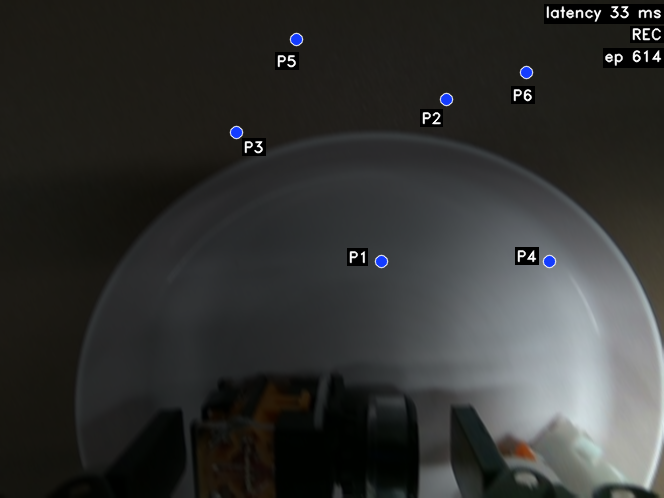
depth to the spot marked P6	13.7 cm
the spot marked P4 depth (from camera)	14.1 cm
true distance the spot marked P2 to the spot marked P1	5.5 cm
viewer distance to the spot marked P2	13.9 cm
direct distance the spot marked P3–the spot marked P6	9.2 cm
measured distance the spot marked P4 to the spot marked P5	10.4 cm
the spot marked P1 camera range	14.6 cm
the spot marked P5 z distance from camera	13.6 cm
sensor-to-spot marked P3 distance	14.2 cm
